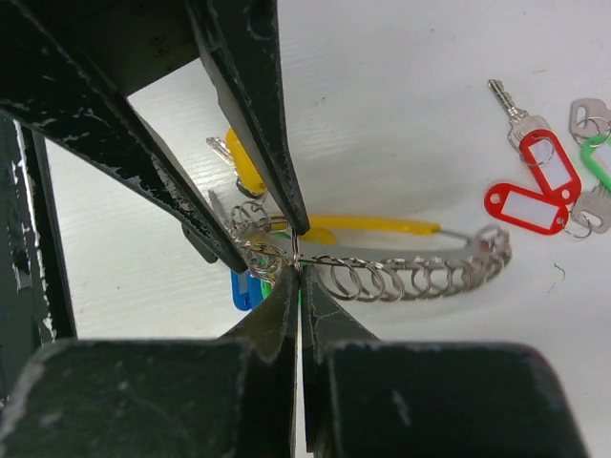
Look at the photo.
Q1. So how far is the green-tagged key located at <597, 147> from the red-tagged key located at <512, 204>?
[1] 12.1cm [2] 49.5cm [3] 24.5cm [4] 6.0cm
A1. [4]

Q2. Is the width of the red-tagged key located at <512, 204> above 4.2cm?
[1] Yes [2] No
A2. [2]

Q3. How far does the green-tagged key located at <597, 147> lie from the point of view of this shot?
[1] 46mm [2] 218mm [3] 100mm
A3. [2]

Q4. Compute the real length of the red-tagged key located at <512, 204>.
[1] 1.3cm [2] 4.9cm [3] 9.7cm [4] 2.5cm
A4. [2]

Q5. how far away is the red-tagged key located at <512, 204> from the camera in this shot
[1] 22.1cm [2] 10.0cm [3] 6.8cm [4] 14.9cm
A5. [1]

